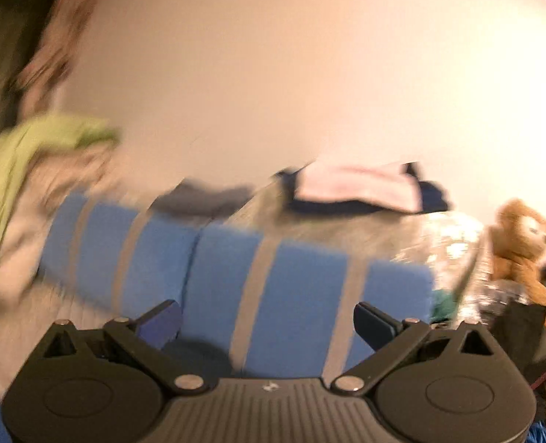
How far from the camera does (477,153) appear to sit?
0.66m

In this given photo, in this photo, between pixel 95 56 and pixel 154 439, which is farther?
pixel 95 56

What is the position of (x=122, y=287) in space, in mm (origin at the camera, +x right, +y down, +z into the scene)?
(-413, 177, 658)

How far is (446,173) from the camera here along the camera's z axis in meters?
0.71

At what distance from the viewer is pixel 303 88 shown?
83.0cm

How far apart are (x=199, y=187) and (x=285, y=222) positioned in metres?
0.42

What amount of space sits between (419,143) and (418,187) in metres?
0.21

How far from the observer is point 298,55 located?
819 mm

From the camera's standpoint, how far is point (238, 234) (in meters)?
0.69

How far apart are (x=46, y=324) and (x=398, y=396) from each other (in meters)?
0.90

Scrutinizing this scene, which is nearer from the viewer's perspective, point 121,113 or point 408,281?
point 408,281

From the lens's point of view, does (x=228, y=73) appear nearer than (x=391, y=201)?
No

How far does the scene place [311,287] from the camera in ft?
1.85

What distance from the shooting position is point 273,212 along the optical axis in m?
0.71

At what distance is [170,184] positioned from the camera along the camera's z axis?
1013 mm

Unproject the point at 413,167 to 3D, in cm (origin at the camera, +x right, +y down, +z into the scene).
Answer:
(42.5, -16.9, 74.2)

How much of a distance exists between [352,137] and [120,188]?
962mm

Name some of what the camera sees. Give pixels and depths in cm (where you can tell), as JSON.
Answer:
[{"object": "dark strip", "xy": [196, 351], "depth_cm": 57.5}, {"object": "teddy bear", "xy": [520, 242]}]
